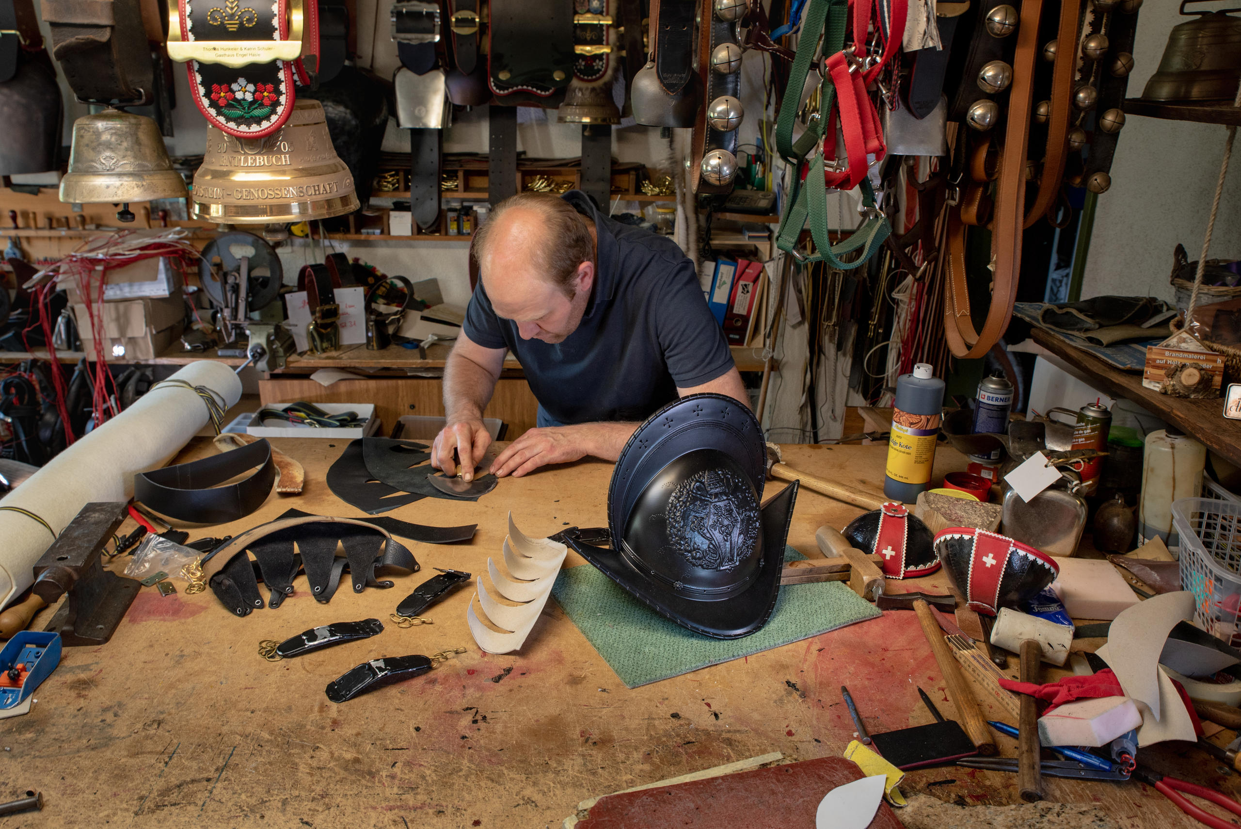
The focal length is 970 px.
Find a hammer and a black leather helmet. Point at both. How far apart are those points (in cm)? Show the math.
Hammer: at (948, 672), depth ~ 117.7 cm
Black leather helmet: at (696, 519), depth ~ 127.6 cm
Difference in the image plane ~ 34.4 cm
Depth difference = 127.6 - 117.7 = 9.9 cm
Straight-line distance = sqrt(difference in the image plane**2 + depth difference**2) = sqrt(34.4**2 + 9.9**2) = 35.8 cm
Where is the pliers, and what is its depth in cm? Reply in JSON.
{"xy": [1046, 767], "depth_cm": 105.1}
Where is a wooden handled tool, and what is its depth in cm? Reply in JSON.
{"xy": [1029, 727], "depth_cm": 107.8}
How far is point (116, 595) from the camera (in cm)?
130.0
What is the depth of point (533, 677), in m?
1.175
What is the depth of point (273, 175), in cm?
139.5
